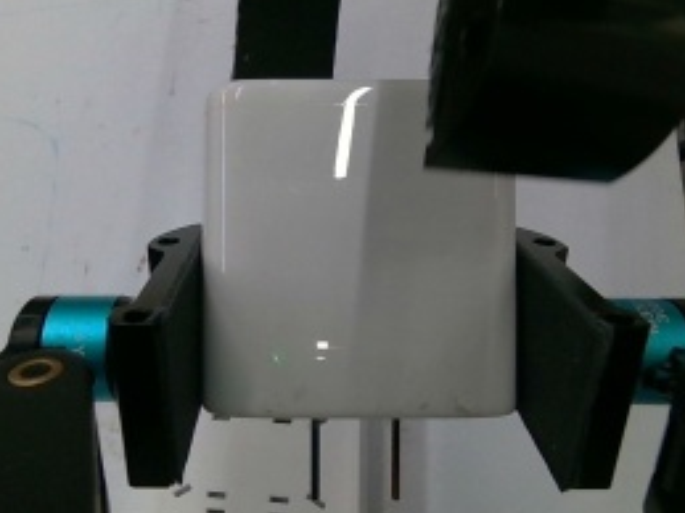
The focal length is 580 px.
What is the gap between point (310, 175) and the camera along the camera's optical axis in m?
0.074

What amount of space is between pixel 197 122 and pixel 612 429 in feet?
0.874

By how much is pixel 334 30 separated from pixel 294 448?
15.5cm

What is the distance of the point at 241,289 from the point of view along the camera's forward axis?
0.242 ft

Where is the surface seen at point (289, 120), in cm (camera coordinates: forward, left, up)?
(7.4, 0.7, 1.8)

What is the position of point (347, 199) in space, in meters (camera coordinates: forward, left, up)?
(0.074, -0.001, 0.007)

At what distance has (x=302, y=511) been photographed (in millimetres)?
214

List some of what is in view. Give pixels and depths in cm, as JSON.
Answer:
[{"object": "glossy white plastic charger block", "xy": [353, 273], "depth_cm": 7.4}]

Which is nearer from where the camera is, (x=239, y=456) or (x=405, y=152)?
(x=405, y=152)

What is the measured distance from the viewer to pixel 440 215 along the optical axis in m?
0.074

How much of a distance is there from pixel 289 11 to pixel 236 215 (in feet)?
0.238

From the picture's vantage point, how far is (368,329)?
7.4cm

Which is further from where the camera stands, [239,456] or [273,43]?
[239,456]

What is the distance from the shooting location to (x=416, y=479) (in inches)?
9.40

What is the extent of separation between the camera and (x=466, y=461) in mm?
238

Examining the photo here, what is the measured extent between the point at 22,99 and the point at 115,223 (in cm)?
10.1

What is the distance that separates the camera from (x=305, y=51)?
13.1 cm

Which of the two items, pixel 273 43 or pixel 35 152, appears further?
pixel 35 152
